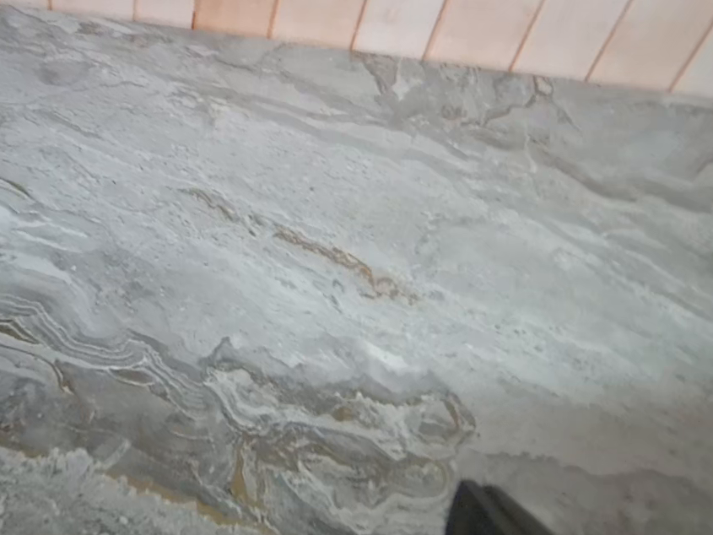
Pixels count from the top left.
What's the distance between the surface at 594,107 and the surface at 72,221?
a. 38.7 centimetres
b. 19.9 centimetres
a. 38.7 centimetres
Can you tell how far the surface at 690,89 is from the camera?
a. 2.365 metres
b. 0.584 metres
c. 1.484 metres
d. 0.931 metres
b. 0.584 metres
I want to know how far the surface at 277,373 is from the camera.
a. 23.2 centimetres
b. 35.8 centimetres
a. 23.2 centimetres
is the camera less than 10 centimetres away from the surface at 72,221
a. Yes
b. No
b. No
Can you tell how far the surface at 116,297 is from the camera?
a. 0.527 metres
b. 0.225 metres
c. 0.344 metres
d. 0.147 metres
b. 0.225 metres
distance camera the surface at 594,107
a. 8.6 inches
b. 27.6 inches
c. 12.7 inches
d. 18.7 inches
d. 18.7 inches
